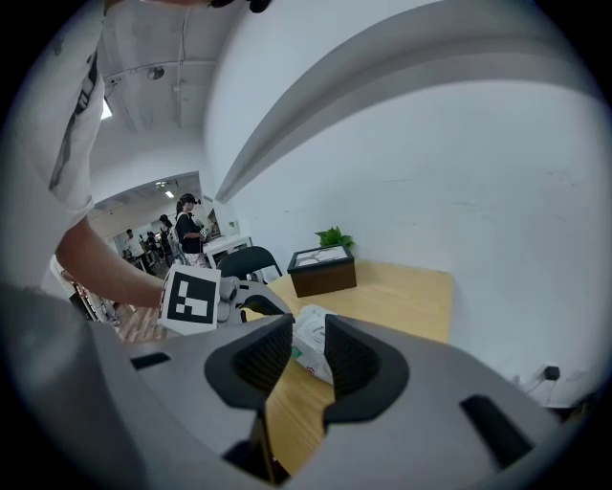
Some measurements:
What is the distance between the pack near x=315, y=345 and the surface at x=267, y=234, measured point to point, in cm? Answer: I get 122.4 cm.
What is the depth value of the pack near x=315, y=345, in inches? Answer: Looks like 9.6 in.
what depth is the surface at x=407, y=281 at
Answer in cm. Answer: I'd estimate 39.9 cm.
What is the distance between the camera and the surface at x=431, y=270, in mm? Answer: The camera is 407 mm from the surface at x=431, y=270.
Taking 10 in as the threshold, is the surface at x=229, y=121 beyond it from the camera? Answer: yes
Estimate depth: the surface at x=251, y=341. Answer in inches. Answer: Roughly 2.7 in.
